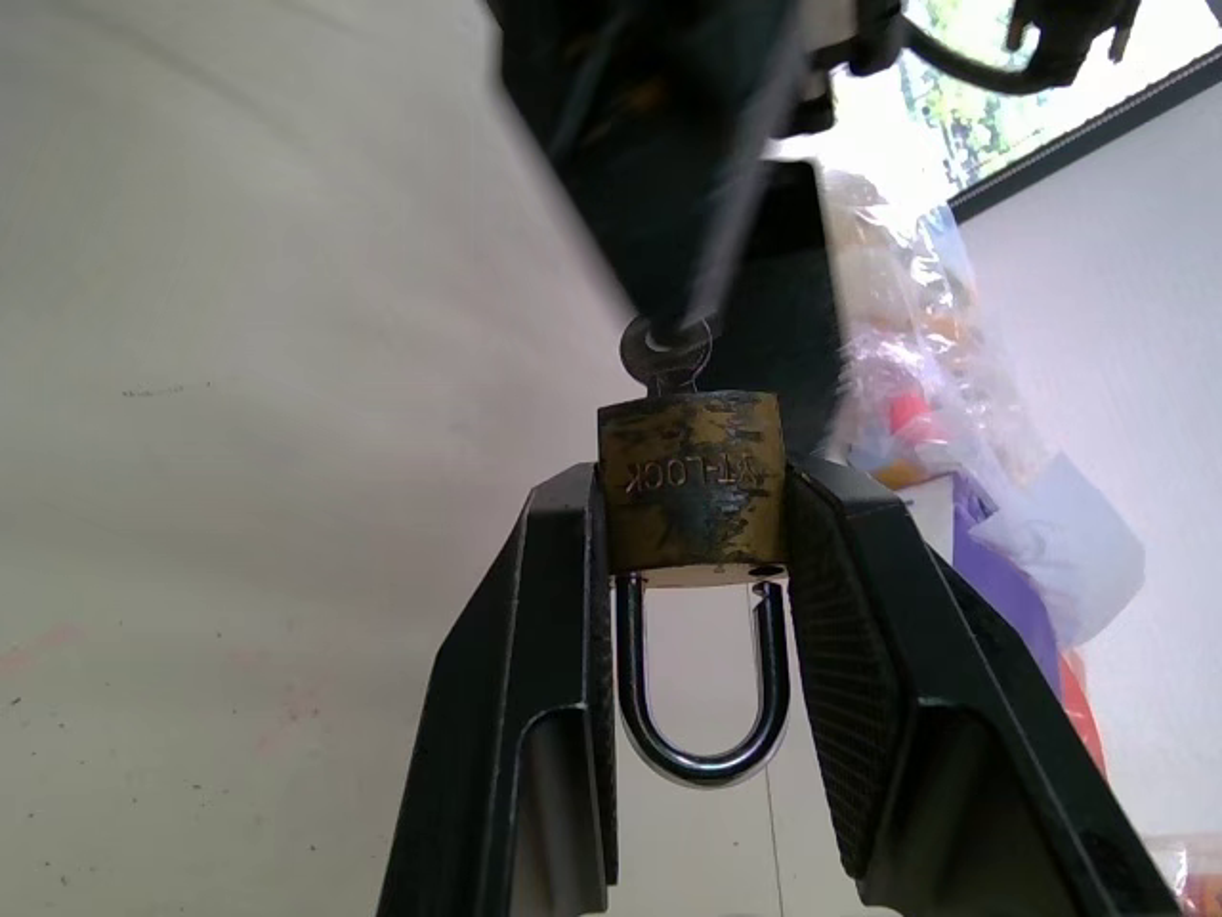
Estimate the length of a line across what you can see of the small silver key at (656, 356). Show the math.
Physical size: about 1.2 cm
Endpoints: (621, 356), (708, 358)
Apparent size = sqrt((708 - 621)^2 + (358 - 356)^2) = 87 px
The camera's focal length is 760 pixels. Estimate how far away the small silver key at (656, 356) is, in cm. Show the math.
Distance from the camera = focal length * physical size / apparent size = 760 * 1.2 / 87 = 10.5 cm
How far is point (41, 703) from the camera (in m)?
0.136
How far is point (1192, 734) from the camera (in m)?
0.524
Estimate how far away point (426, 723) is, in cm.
6.1
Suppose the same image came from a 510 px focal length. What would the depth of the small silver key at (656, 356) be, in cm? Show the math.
Distance from the camera = focal length * physical size / apparent size = 510 * 1.2 / 87 = 7.0 cm
